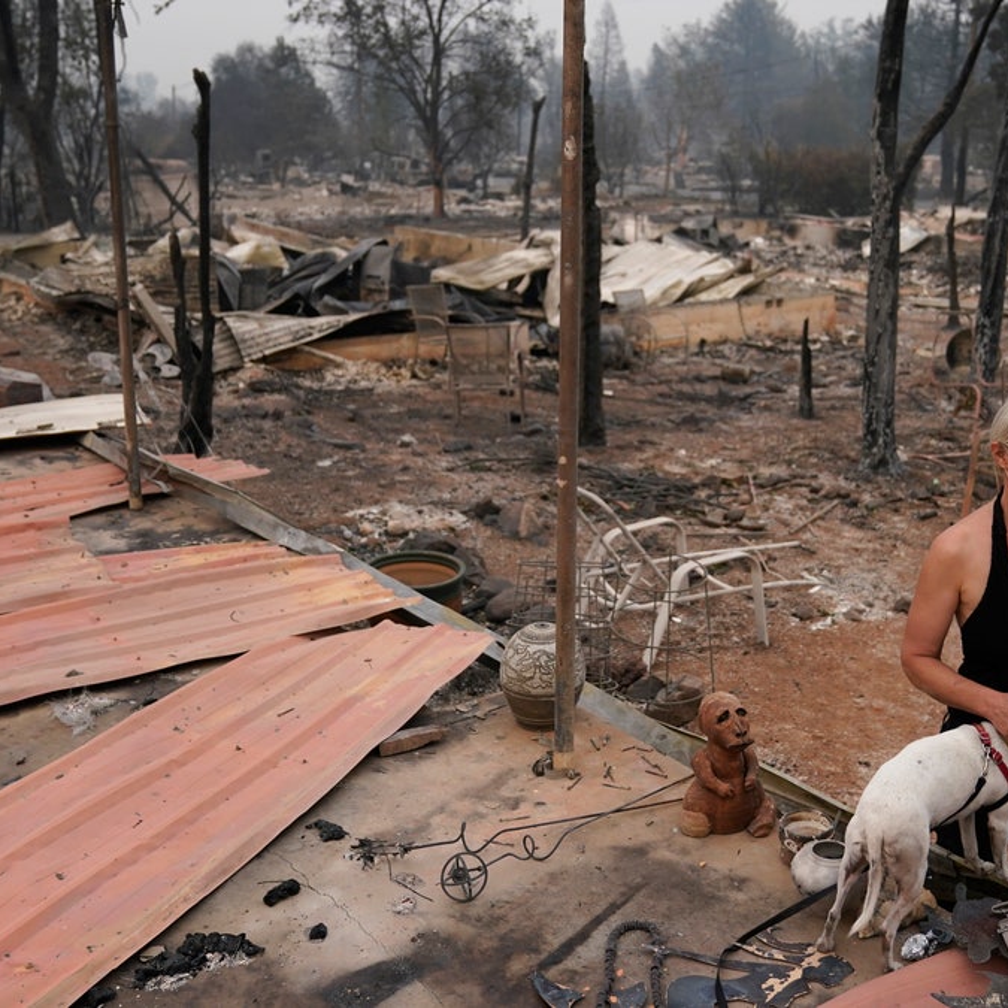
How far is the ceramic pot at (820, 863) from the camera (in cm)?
335.4
